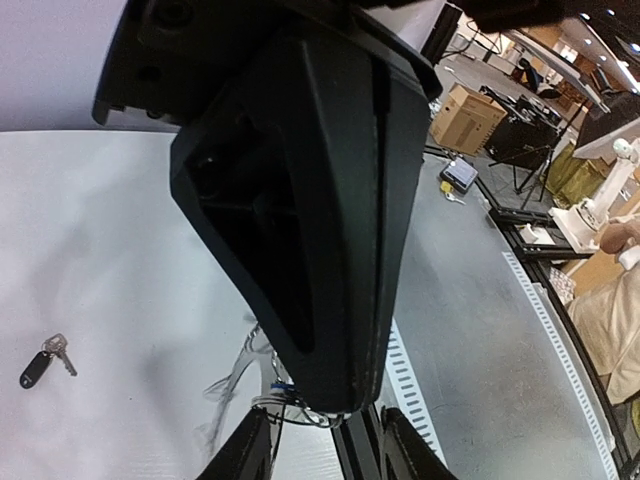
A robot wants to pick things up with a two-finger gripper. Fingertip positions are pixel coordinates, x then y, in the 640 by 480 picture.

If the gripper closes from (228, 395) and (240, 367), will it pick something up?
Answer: No

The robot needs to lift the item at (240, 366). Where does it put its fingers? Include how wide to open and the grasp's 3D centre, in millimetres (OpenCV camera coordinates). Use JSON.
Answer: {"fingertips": [[223, 368], [251, 380]], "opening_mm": 32, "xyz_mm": [-79, 138, 332]}

